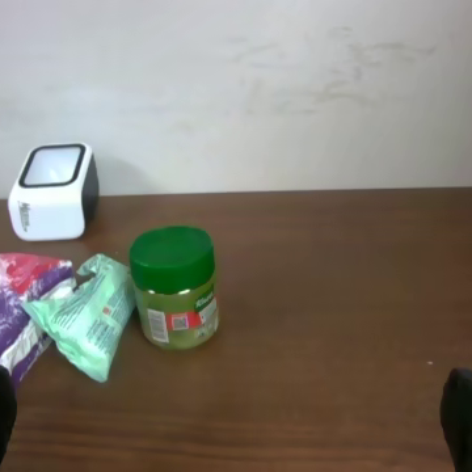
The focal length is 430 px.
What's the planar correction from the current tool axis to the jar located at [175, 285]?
3.7 cm left and 9.4 cm down

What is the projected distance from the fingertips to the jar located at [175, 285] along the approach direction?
Around 20.0 cm

